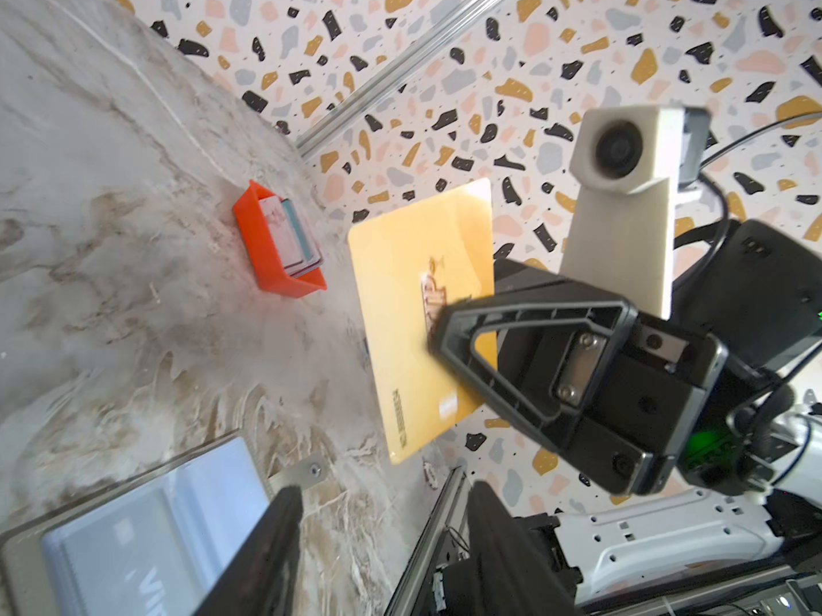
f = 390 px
Would the orange tray at (265, 261) remain out ahead of the end effector after it moves 80 centimetres forward? True or false? false
The orange tray at (265, 261) is on the left or the right of the end effector? Reply in plain English. I'd say left.
